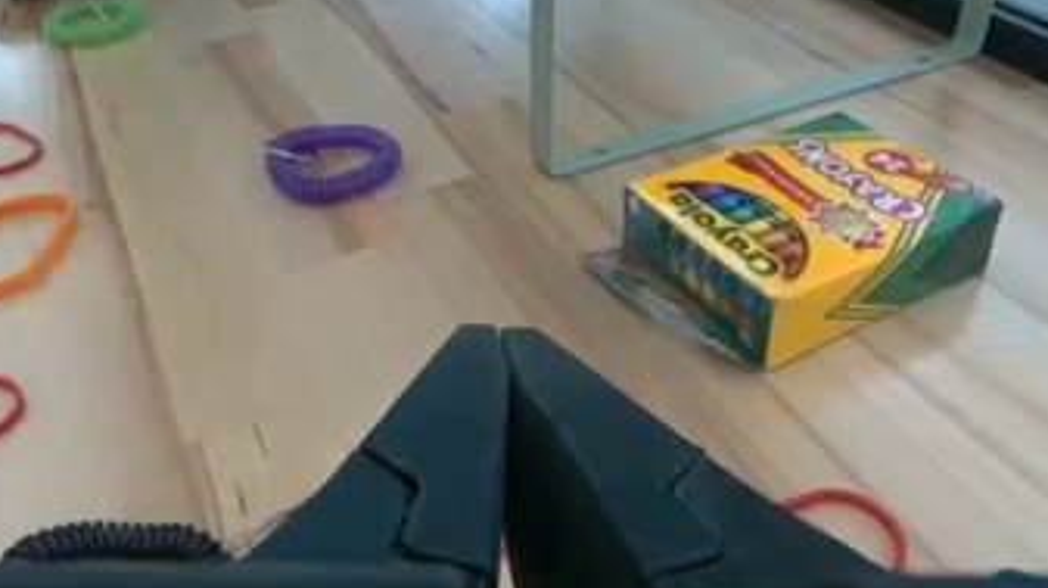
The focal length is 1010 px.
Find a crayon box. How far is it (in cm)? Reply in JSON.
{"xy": [797, 234], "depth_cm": 31.2}
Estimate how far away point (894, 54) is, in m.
0.468
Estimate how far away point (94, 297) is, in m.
0.347
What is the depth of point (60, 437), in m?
0.293
